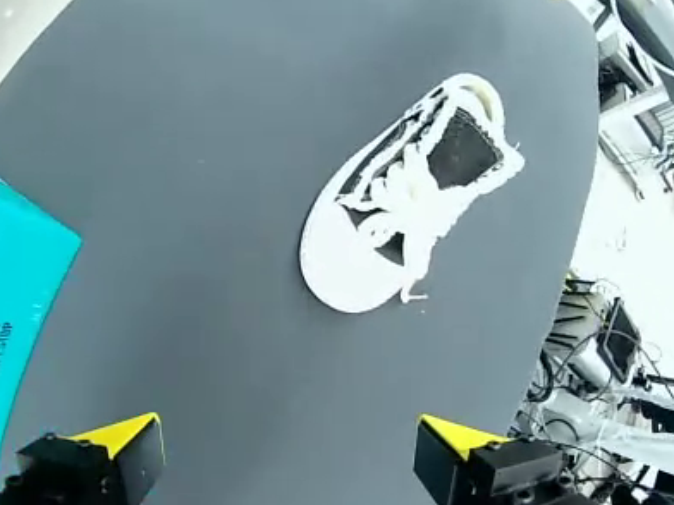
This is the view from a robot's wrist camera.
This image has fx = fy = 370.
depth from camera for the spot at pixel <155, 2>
The spot at pixel <155, 2> sits about 30.5 centimeters away.
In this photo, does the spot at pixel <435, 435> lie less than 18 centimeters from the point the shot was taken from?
Yes
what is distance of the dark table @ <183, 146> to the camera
The camera is 29.1 centimeters from the dark table @ <183, 146>.
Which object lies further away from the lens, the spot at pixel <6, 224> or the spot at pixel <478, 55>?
The spot at pixel <478, 55> is the farther one.
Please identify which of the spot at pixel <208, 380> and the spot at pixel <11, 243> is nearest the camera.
The closer one is the spot at pixel <11, 243>.
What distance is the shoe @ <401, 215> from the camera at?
24.2 centimeters.
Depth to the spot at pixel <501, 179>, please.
It's 23.9 centimeters away.
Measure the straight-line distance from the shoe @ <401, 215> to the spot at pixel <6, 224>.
approx 25.7 centimeters
